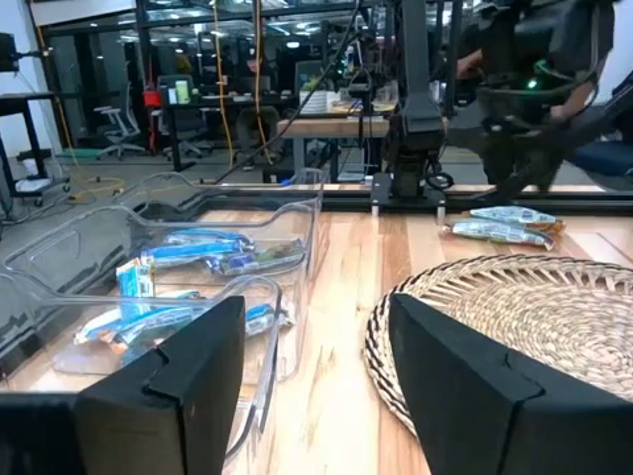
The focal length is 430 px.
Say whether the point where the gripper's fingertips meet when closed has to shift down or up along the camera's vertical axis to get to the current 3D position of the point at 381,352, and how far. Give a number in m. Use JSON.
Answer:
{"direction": "down", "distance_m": 0.081}

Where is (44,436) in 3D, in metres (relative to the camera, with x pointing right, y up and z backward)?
(-0.023, -0.017, -0.033)

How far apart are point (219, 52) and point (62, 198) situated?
6.812 feet

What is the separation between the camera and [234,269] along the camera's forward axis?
1.744 feet

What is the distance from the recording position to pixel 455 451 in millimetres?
76

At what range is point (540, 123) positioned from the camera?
46.8cm

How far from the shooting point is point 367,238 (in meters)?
0.644

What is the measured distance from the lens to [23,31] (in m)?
4.221

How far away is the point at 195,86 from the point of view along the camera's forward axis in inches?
162.18

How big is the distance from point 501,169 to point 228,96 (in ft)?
12.002

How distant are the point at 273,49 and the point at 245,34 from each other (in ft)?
1.004

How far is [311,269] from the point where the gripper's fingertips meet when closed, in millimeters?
445

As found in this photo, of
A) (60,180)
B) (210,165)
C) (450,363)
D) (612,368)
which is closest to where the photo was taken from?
(450,363)

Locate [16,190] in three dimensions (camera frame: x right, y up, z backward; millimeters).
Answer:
(-2668, 417, -3571)

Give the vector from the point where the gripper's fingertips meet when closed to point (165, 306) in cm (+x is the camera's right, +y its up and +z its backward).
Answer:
(-13.5, -4.1, -25.8)

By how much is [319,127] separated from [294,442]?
1798 mm

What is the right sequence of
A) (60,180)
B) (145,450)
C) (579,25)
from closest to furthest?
(145,450) → (579,25) → (60,180)

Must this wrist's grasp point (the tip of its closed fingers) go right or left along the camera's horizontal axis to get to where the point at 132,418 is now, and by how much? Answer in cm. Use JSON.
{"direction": "left", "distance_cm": 2.1}

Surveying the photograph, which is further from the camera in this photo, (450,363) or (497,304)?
(497,304)

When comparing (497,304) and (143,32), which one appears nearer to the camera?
(497,304)

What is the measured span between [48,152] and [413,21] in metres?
4.875

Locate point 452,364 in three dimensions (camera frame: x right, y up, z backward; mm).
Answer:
(23, -22, -75)

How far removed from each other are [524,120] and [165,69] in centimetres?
450.7

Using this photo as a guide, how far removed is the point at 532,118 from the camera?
469 mm

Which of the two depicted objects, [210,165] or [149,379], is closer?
[149,379]

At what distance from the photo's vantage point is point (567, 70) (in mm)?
424

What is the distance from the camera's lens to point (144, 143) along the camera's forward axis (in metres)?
4.847
